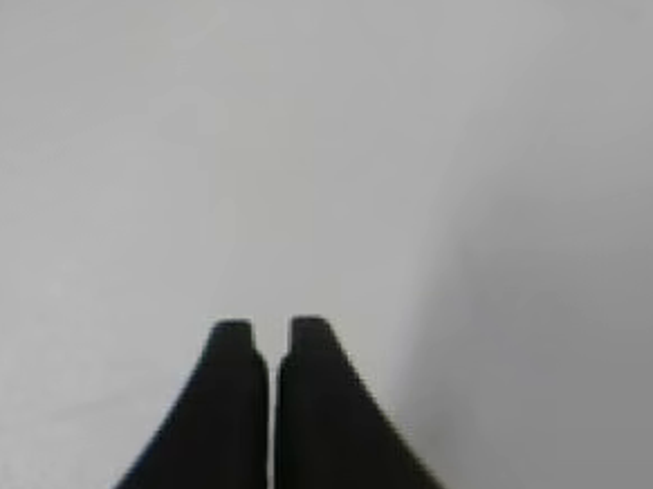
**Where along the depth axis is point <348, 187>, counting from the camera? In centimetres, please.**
22.0 centimetres

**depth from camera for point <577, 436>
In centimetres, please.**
21.3 centimetres

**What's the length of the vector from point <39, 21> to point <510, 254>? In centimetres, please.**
10.8 centimetres

